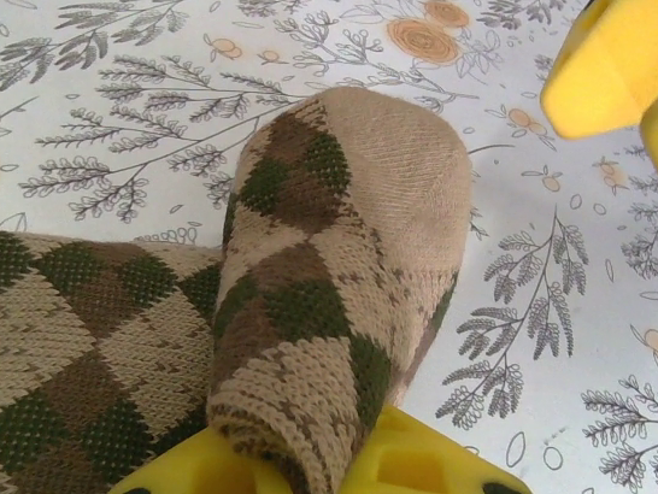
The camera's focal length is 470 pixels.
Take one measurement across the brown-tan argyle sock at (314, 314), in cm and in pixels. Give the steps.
Real span: about 4.1 cm
Opposite edges: (219, 292), (421, 339)
Span in the image = sqrt((421 - 219)^2 + (339 - 292)^2) = 207 px
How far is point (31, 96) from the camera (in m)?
0.158
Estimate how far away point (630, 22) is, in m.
0.118
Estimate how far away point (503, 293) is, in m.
0.159
